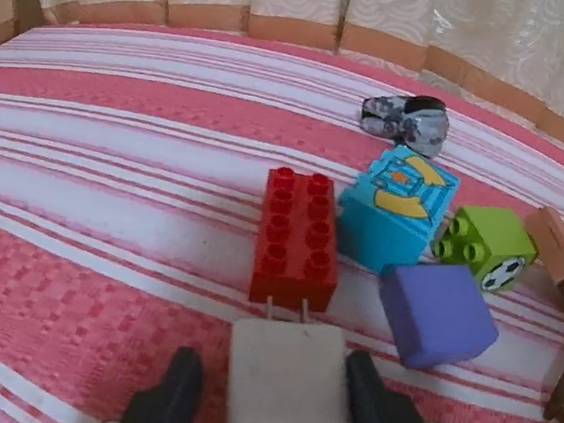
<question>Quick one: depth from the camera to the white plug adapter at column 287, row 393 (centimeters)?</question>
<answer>10.5 cm</answer>
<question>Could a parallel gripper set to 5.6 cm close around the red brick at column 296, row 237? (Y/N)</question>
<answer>Y</answer>
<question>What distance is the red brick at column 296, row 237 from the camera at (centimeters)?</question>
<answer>14.9 cm</answer>
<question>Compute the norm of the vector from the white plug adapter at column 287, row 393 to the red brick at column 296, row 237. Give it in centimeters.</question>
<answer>6.5 cm</answer>
